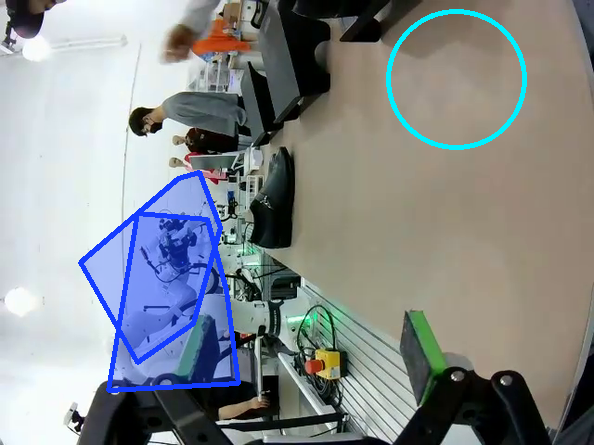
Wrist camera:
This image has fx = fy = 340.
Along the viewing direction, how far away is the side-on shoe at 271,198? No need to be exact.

about 86 centimetres

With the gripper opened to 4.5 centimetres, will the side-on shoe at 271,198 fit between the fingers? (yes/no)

no

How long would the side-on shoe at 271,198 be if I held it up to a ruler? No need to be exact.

about 26 centimetres

